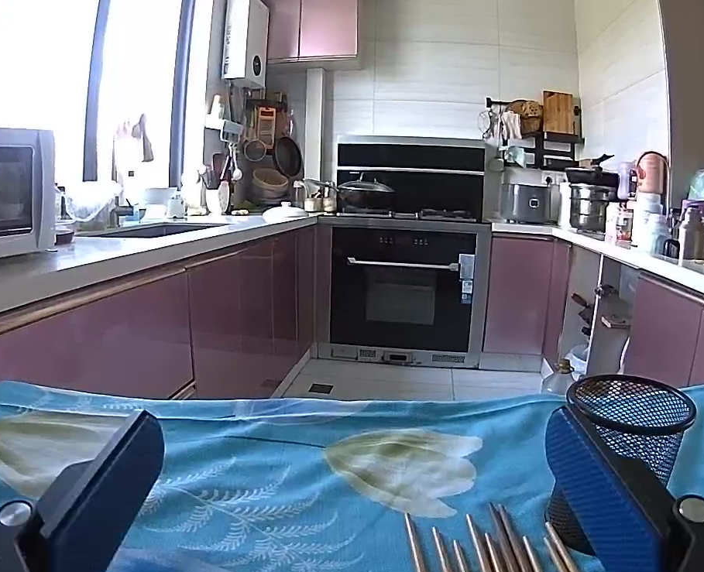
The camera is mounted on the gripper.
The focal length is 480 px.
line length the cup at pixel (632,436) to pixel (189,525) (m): 0.3
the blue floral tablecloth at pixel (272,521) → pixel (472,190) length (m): 2.7
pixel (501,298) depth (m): 2.4
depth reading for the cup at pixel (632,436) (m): 0.2
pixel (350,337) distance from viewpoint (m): 2.6
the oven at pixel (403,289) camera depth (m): 2.5
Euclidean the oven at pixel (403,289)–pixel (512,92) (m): 1.5
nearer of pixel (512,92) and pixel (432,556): pixel (432,556)
